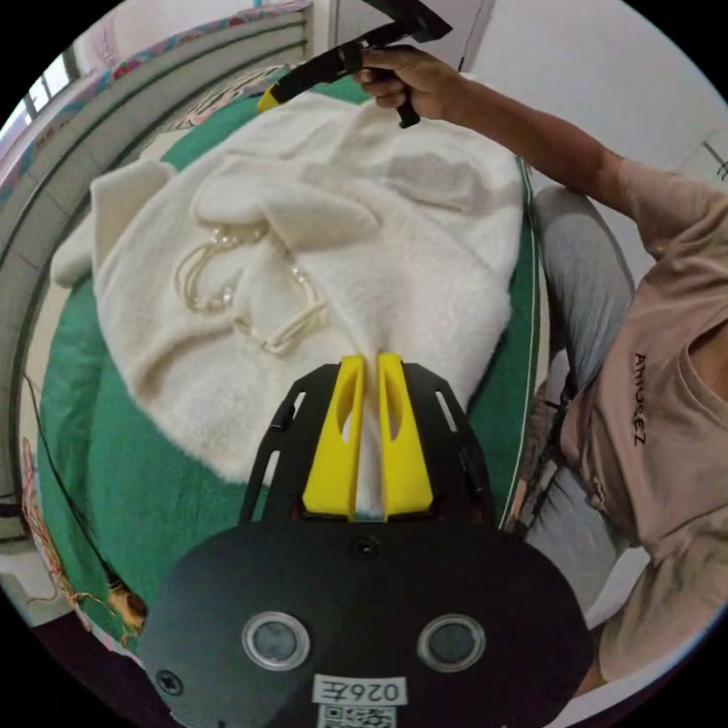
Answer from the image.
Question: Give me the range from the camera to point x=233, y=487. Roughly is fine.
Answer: 20 cm

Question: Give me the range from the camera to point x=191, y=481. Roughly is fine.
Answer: 20 cm

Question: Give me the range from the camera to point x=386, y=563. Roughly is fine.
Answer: 4 cm

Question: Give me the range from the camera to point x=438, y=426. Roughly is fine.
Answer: 9 cm

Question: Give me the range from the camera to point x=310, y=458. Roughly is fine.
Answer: 8 cm

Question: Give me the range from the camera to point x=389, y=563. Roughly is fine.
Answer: 4 cm

